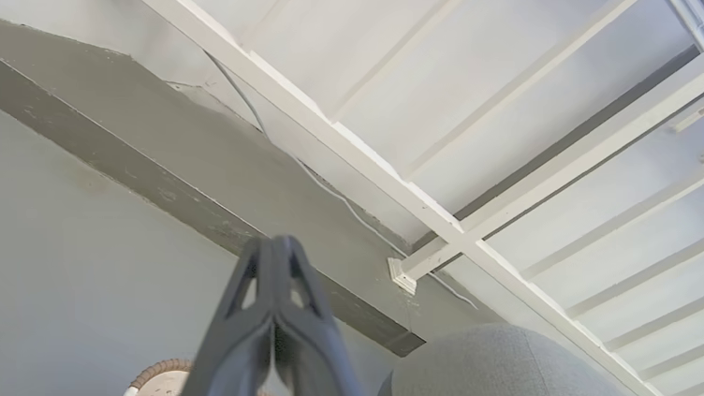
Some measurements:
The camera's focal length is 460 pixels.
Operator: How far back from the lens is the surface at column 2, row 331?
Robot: about 413 millimeters
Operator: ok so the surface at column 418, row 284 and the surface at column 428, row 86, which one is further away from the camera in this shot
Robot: the surface at column 418, row 284
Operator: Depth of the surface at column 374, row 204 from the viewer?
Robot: about 1114 millimeters
